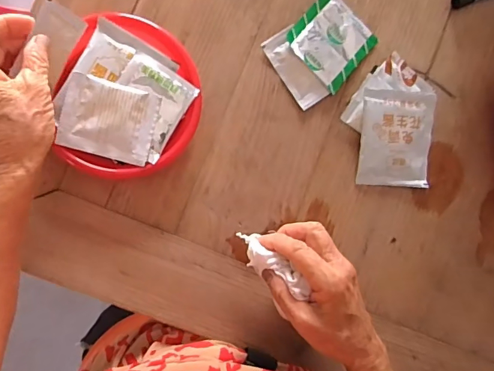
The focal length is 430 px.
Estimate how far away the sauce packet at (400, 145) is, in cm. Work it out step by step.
Edge pixels: (400, 90), (391, 186)
Real span ≈ 9.9 cm
Span in the image = √((400 - 391)² + (186 - 90)²) = 96 px
Distance from the camera = focal length × real span / span in the image = 430 × 9.9 / 96 = 44.3 cm
